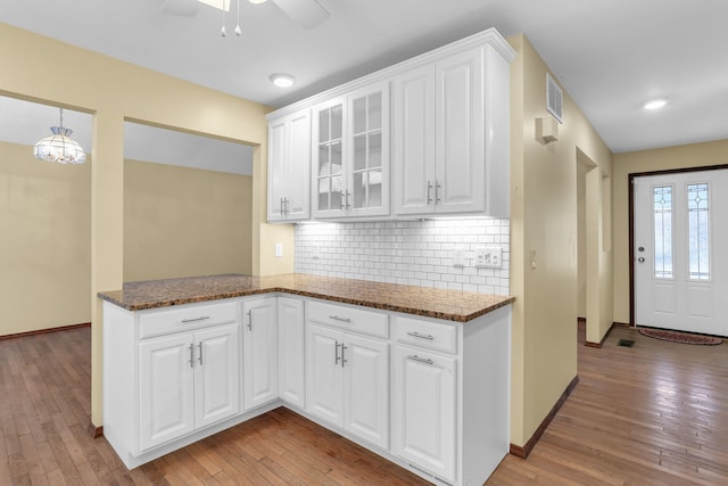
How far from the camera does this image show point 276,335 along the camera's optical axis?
2682 millimetres

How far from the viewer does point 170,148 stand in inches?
199

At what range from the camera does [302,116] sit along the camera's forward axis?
9.93ft

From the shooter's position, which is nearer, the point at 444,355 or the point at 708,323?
the point at 444,355

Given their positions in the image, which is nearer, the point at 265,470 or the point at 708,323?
the point at 265,470

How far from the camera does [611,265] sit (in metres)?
5.18

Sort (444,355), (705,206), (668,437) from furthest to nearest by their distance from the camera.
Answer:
(705,206), (668,437), (444,355)

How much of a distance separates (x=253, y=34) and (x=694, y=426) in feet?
12.9

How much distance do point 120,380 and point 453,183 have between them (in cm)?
229

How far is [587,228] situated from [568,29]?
2.91 m

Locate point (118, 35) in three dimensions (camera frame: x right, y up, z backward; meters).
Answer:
(-1.50, 1.27, -2.24)

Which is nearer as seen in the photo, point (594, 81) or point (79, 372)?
point (594, 81)

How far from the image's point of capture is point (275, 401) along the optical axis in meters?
2.75

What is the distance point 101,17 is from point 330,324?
221cm

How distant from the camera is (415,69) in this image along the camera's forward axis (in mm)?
2283

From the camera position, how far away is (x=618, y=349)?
13.8 feet

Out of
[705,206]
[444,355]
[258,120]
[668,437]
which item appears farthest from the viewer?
[705,206]

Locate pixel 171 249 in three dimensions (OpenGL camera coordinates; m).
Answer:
(-2.97, -0.11, -5.65)

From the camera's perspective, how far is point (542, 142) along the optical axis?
2.45 metres

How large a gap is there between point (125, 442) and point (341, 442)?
1.26 meters

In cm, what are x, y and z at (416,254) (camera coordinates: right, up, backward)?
(39, -8, -270)

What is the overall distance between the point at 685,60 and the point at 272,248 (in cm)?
348

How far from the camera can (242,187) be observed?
6461mm
